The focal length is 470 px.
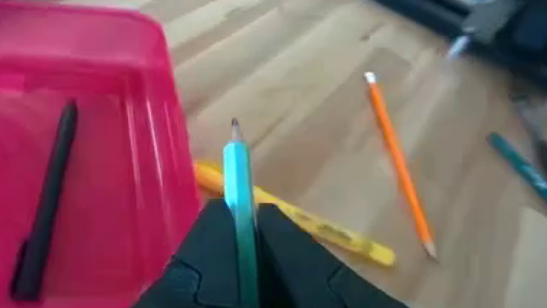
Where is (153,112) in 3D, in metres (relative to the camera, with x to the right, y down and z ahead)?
(-0.079, -0.027, 0.297)

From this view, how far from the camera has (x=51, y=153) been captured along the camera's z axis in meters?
0.259

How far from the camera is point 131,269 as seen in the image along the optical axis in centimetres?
23.0

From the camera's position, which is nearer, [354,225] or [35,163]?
[35,163]

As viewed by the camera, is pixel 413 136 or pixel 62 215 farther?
pixel 413 136

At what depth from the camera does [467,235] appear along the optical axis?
0.332m

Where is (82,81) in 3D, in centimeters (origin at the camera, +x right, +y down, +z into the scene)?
(-12.9, -4.9, 30.1)

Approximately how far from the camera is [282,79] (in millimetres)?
391

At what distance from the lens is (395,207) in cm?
32.7

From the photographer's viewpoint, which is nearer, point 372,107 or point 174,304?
point 174,304

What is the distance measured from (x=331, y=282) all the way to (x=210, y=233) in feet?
0.083

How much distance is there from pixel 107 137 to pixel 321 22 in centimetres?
28.0

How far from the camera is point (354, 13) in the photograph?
0.521 m

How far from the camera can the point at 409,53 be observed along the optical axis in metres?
0.493

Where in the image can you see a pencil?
(239,197)

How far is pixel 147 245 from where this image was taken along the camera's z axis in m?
0.241

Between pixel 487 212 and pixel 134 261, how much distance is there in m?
0.254
